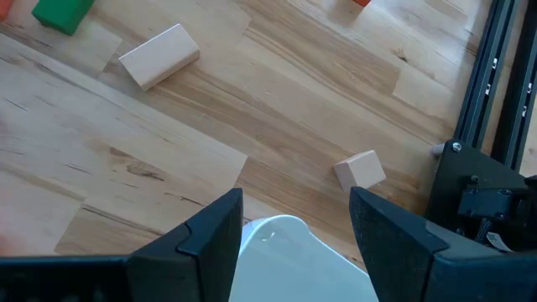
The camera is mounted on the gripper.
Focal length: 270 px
Input: Looking at this frame, should the TCP go left to align with the green cube? (yes/no)
Output: Yes.
Input: In the picture from the camera on the wrist, what's the up/down difference between the white bin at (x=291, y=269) and the gripper's direction line?
Output: Down 3.5 inches.
Input: Please estimate how far the white bin lies ahead of the gripper tips along its pointing axis.
Output: Around 2.1 inches.
Input: does the gripper need to shift right to line up with the small tan block at (x=170, y=50)
(yes/no)
Output: No.
Input: Estimate how far from the lens the small tan block at (x=170, y=50) is.
Output: Around 9.4 inches.
